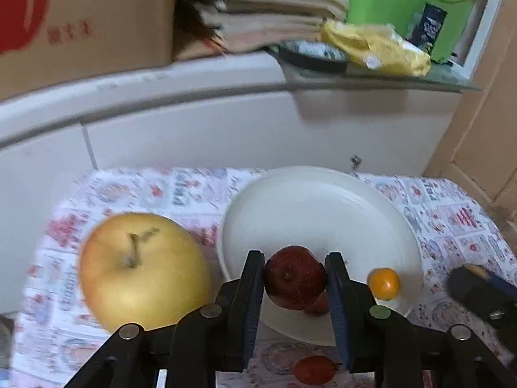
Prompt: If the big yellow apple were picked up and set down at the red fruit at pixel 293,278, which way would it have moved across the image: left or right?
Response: right

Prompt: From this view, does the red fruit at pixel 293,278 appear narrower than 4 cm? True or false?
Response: true

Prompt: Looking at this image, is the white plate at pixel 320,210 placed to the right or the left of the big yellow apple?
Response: right

